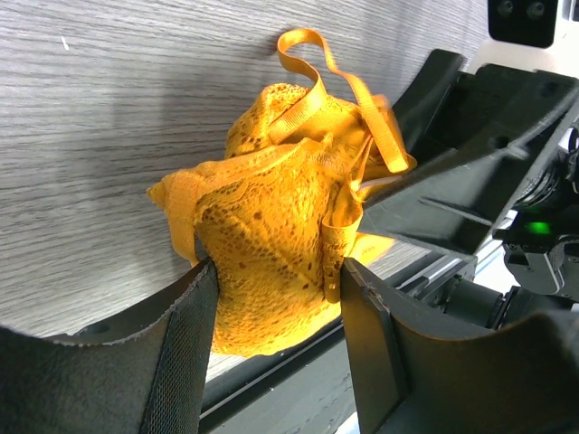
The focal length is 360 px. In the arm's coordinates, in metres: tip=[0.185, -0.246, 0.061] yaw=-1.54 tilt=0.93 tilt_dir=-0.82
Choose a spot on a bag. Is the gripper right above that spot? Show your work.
Bag: pixel (274, 210)
Spot straight below the gripper: (282, 262)
Offset right in the picture ≈ -0.016 m
Offset up in the picture ≈ 0.029 m
Picture right, in the arm's axes = (cos(yaw), sin(yaw)) = (cos(-1.54), sin(-1.54)) = (0.031, -1.000)
Picture up, in the arm's axes = (-sin(yaw), cos(yaw)) = (1.000, 0.031)
Move = offset right × picture right + offset up × picture up = -0.016 × (0.031, -1.000) + 0.029 × (1.000, 0.031) = (0.029, 0.017) m
Goal = tip + move = (0.185, -0.246) + (0.029, 0.017) = (0.214, -0.229) m
Length of the move = √(0.029² + 0.017²) = 0.034 m
Lined up (within 0.02 m)? 0.034 ≥ 0.02, so no
